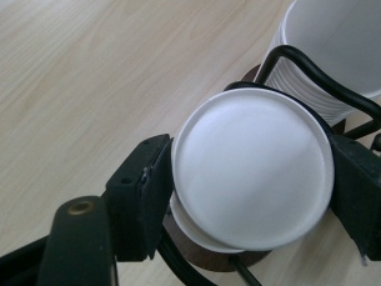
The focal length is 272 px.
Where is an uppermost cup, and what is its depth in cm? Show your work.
Location: (251, 167)
Endpoints: (252, 88), (252, 250)
Apparent span = 250 − 88 = 162 px
True span ≈ 5.2 cm
Depth = focal length × true span / apparent span = 272 × 5.2 / 162 = 8.7 cm
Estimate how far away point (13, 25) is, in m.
0.256
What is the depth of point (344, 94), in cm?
12.7
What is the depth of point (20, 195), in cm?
21.6
